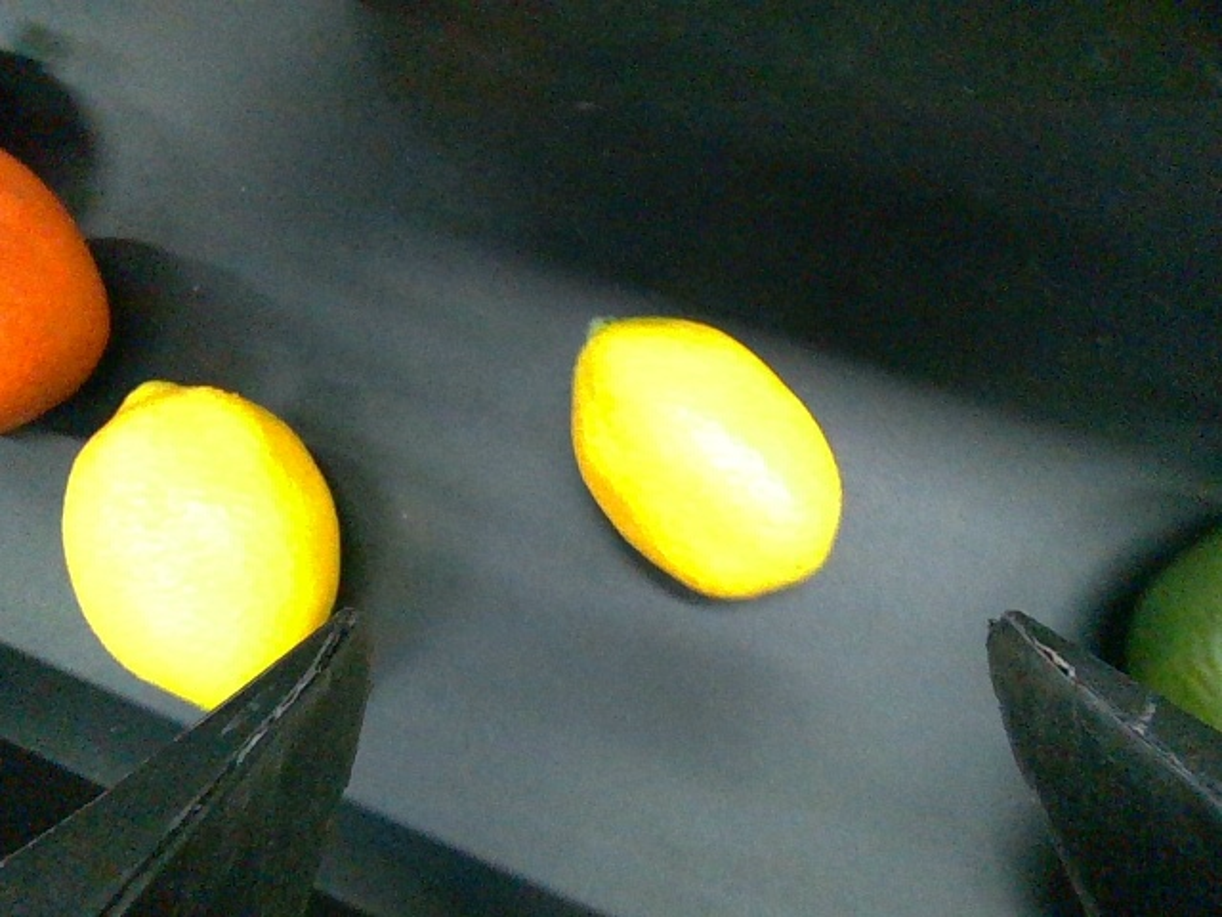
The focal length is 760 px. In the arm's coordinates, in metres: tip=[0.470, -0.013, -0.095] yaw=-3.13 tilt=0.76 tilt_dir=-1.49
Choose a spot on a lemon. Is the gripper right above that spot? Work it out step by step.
Lemon: pixel (705, 457)
Where the gripper would land: (663, 643)
Error right in the picture: about 0.010 m
Error up in the picture: about 0.045 m
Picture right, in the arm's axes = (cos(yaw), sin(yaw)) = (cos(-3.13), sin(-3.13)) = (-1.000, -0.012)
Picture up, in the arm's axes = (-sin(yaw), cos(yaw)) = (0.012, -1.000)
Move = error right * picture right + error up * picture up = 0.010 * (-1.000, -0.012) + 0.045 * (0.012, -1.000) = (-0.009, -0.045) m
Target = tip + move = (0.470, -0.013) + (-0.009, -0.045) = (0.461, -0.058) m
Length of the move = sqrt((-0.009)^2 + (-0.045)^2) = 0.046 m
Lined up (within 0.02 m)? 0.046 >= 0.02, so no
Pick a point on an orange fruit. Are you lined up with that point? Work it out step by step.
Orange fruit: pixel (39, 287)
Where the gripper would land: (663, 643)
Error right in the picture: about -0.184 m
Error up in the picture: about 0.098 m
Picture right, in the arm's axes = (cos(yaw), sin(yaw)) = (cos(-3.13), sin(-3.13)) = (-1.000, -0.012)
Picture up, in the arm's axes = (-sin(yaw), cos(yaw)) = (0.012, -1.000)
Move = error right * picture right + error up * picture up = -0.184 * (-1.000, -0.012) + 0.098 * (0.012, -1.000) = (0.185, -0.096) m
Target = tip + move = (0.470, -0.013) + (0.185, -0.096) = (0.655, -0.109) m
Length of the move = sqrt(0.185^2 + (-0.096)^2) = 0.208 m
Lined up (within 0.02 m)? 0.208 >= 0.02, so no
